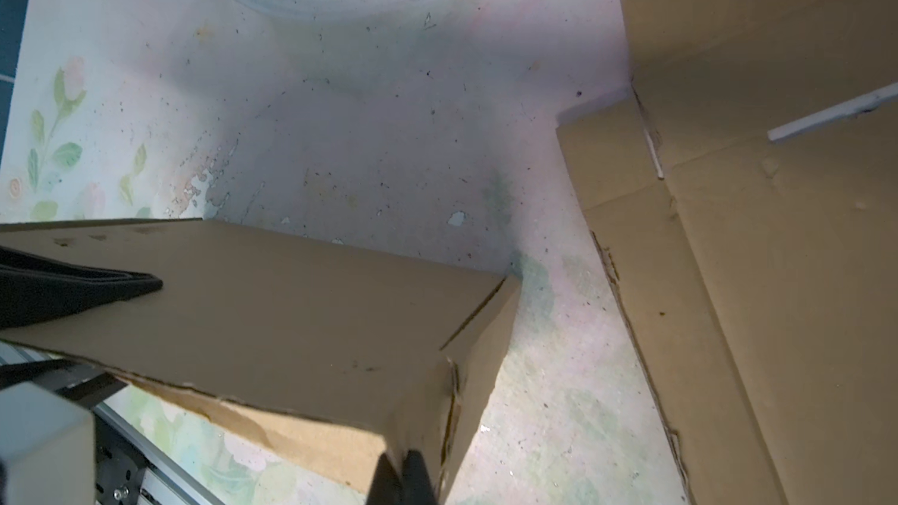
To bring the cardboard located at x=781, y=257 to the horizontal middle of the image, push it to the left.
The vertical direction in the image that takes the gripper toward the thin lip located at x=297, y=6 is up.
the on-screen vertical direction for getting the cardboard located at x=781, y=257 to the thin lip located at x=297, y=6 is up
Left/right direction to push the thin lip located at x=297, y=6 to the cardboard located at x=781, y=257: right.
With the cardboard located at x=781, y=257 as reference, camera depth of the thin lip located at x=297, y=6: farther.
